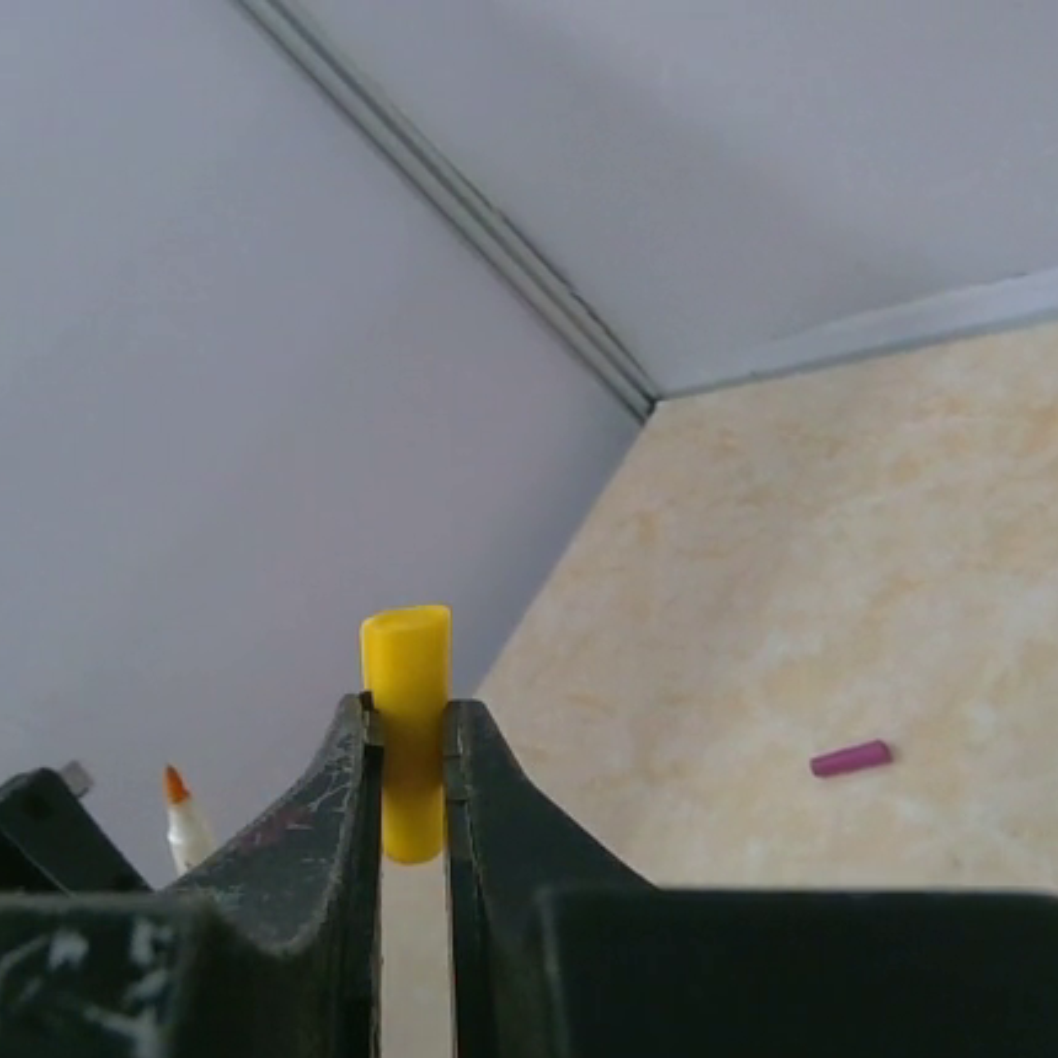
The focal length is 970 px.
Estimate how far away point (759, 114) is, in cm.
65.7
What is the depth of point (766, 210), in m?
0.72
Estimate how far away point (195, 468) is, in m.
0.80
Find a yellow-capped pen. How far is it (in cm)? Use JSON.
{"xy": [407, 645], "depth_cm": 13.8}
